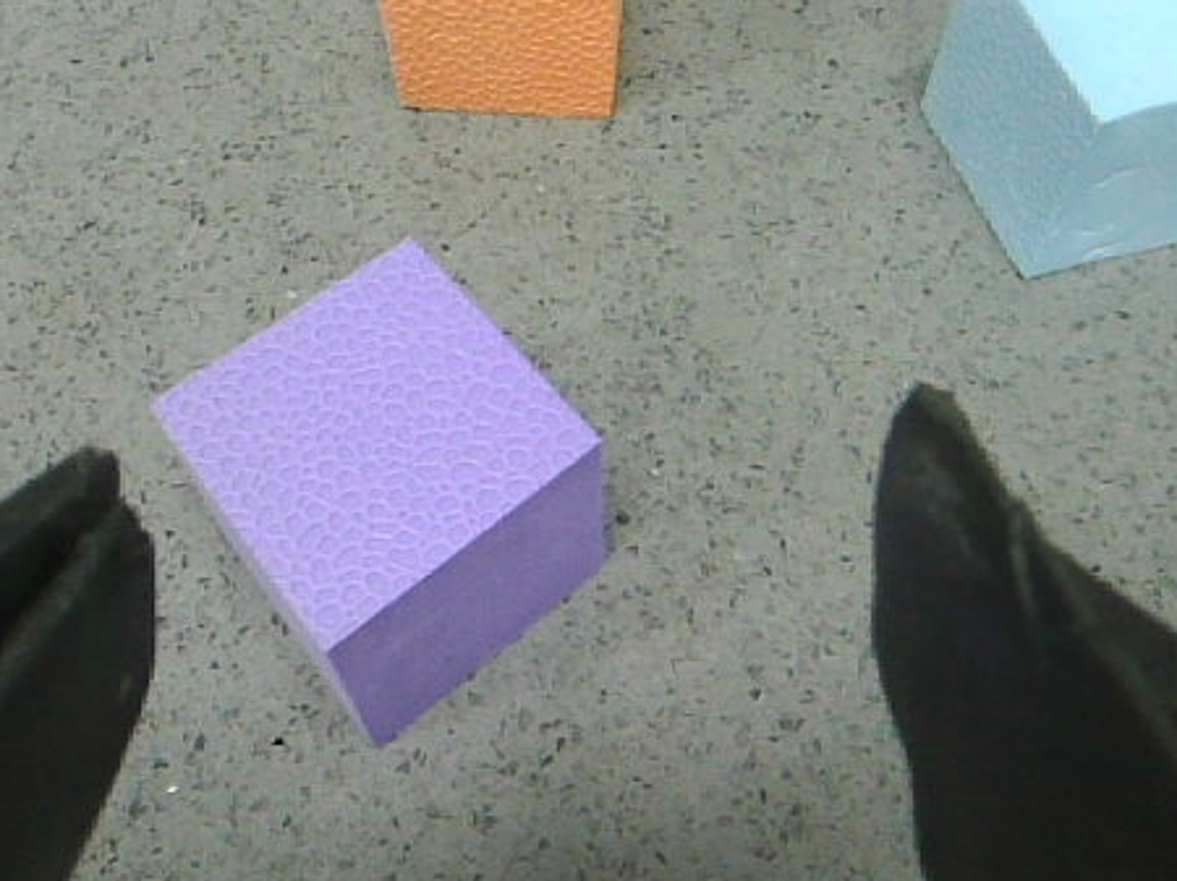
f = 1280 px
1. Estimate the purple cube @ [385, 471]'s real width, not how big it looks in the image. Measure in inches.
Best guess: 2.4 in.
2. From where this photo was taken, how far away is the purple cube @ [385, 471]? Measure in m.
About 0.226 m from the camera.
